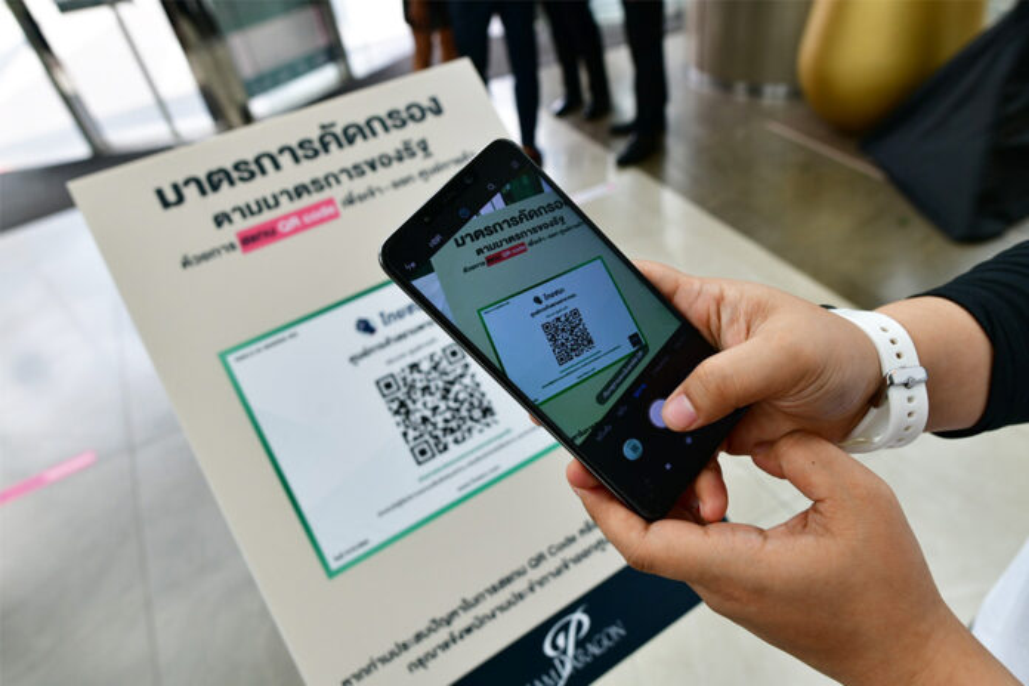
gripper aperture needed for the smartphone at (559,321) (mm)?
About 69 mm across.
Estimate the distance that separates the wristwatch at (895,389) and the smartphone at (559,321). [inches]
It comes to 5.1 in.
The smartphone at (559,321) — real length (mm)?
About 148 mm, I think.
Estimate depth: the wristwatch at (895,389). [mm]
About 273 mm from the camera.
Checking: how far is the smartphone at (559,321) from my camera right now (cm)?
Maybe 27.7 cm.
